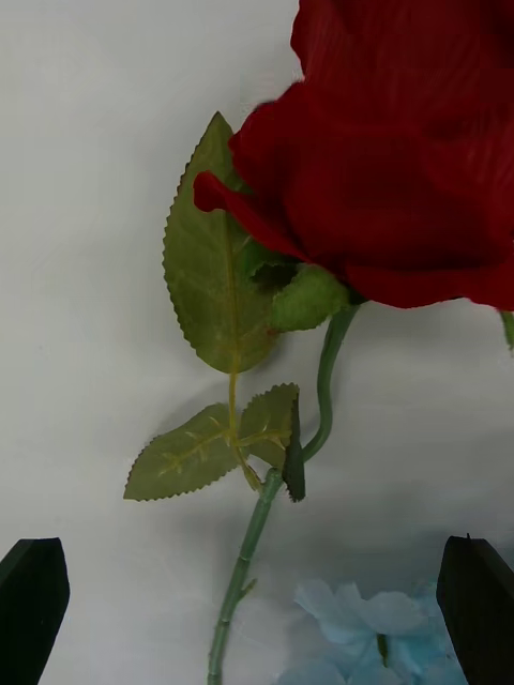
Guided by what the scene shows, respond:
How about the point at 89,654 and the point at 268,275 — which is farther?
the point at 89,654

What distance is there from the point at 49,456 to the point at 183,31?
15.4 cm

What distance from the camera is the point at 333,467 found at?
162 mm

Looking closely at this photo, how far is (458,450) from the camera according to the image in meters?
0.161

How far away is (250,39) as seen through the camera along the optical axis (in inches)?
4.99

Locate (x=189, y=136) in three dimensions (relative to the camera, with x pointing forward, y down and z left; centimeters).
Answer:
(13.4, -6.6, 2.1)

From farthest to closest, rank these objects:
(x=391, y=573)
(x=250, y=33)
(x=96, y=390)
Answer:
(x=391, y=573)
(x=96, y=390)
(x=250, y=33)

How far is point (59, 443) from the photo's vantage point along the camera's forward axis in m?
0.160

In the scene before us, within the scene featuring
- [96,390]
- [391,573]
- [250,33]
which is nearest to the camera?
[250,33]

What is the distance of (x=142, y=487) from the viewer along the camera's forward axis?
0.532ft

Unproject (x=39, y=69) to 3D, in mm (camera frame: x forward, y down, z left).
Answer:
(129, -85, 67)

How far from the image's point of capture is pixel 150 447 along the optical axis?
0.157m

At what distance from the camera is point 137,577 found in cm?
17.5

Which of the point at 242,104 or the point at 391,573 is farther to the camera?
the point at 391,573

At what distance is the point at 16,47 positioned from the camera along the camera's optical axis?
12.7cm

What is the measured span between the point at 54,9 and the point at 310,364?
138mm

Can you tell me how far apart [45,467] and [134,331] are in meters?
0.067

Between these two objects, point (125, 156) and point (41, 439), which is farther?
point (41, 439)

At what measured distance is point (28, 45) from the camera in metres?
0.127

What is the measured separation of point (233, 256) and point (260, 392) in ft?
0.172

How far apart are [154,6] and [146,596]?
217 millimetres

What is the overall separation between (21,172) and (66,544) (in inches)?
5.63

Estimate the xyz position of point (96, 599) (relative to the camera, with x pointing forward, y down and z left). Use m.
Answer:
(0.178, 0.110, 0.067)
